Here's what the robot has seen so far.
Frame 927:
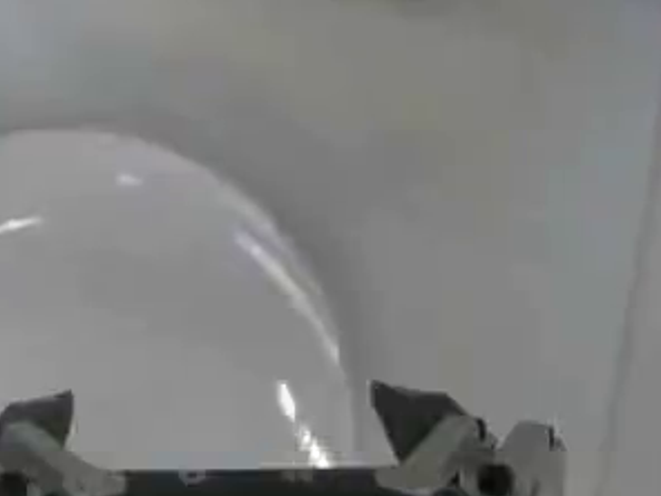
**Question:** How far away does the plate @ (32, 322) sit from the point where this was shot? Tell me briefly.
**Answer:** About 36.5 centimeters from the camera.

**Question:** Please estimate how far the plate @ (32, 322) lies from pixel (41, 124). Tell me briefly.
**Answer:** Just about 10.8 centimeters.

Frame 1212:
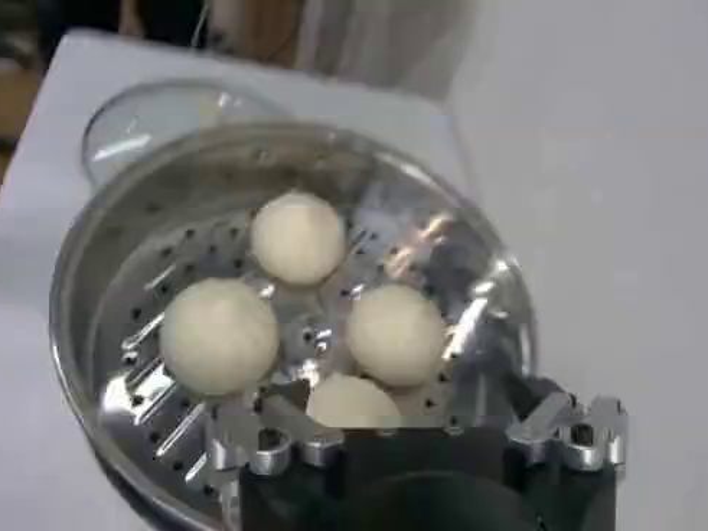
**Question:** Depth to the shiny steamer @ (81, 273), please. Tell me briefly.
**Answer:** 28.3 centimeters from the camera.

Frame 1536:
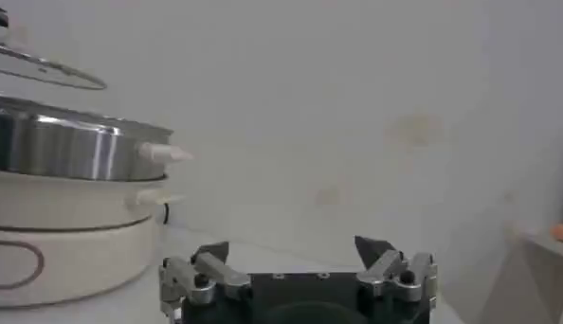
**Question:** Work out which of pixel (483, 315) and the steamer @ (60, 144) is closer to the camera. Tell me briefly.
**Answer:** The steamer @ (60, 144) is closer.

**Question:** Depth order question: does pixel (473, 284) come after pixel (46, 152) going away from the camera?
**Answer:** yes

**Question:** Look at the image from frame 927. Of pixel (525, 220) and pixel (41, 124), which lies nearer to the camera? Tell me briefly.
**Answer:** Pixel (41, 124), it seems.

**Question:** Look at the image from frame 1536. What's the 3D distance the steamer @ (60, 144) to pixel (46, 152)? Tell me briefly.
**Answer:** They're about 1.4 centimeters apart.

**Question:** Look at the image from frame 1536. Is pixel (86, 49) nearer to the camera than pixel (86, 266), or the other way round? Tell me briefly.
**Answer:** Looks like pixel (86, 266).

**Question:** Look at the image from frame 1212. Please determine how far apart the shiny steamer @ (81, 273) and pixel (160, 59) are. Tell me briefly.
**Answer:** Somewhere around 59.8 centimeters.

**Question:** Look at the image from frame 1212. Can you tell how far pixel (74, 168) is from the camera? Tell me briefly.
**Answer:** Looks like 59.7 centimeters.

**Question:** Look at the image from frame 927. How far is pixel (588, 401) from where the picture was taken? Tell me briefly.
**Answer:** Estimated at 52.1 centimeters.

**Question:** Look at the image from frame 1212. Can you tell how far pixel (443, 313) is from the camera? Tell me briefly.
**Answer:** It's about 37.2 centimeters away.

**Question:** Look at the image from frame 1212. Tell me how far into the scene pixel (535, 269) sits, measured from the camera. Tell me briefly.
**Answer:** I'd estimate 56.7 centimeters.

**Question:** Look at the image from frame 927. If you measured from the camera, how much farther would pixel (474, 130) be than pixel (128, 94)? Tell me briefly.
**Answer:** About 9.8 centimeters.

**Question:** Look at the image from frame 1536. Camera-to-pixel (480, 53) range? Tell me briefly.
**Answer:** Depth: 62.2 centimeters.

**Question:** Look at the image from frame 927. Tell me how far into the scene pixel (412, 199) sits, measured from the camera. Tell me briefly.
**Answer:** It's about 47.5 centimeters away.

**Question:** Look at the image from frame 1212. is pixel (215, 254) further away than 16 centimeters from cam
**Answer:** yes

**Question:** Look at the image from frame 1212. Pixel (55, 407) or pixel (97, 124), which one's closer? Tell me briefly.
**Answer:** Looks like pixel (55, 407).

